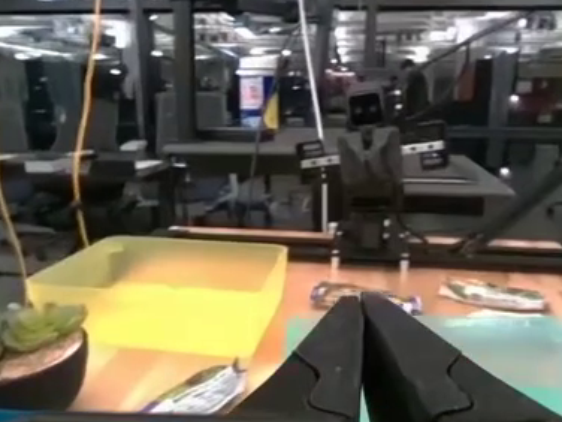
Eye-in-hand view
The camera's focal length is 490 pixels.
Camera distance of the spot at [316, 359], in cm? About 7.2 cm.
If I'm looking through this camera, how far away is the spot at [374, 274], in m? About 0.731 m.
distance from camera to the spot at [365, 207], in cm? About 75.4 cm.
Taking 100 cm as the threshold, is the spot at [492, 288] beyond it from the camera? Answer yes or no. No.
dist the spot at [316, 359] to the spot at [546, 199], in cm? About 76.6 cm.
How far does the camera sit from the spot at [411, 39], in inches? About 135.9 in.
